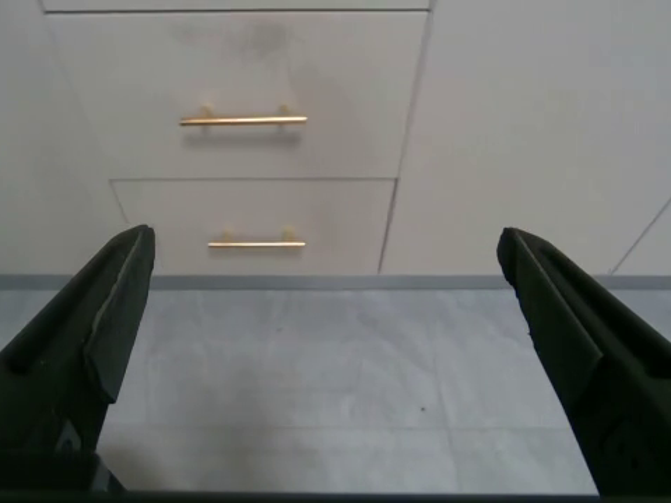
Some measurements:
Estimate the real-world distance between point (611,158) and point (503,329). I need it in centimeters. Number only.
33.3
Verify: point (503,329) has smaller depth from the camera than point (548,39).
no
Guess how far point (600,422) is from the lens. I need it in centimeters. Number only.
9.1
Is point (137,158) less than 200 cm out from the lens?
yes
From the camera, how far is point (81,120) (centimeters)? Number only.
55.8
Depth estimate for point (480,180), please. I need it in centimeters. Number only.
70.1
